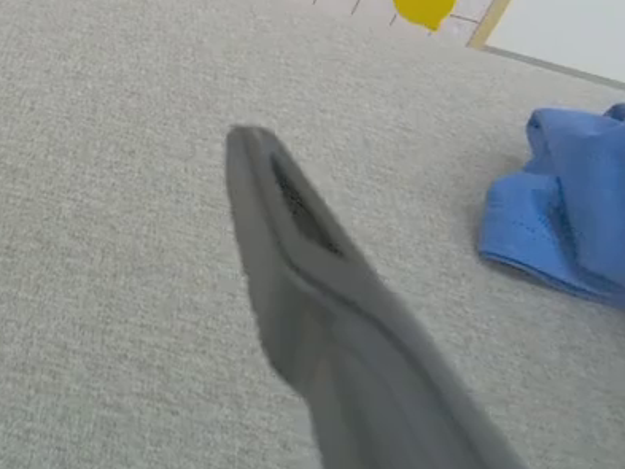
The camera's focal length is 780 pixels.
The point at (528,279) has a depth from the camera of twelve inches.
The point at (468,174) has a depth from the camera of fourteen inches.
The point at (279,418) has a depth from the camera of nine inches.
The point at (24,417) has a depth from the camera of seven inches.
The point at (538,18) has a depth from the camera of forty-eight inches.
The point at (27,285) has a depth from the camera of eight inches.
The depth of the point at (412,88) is sixteen inches.
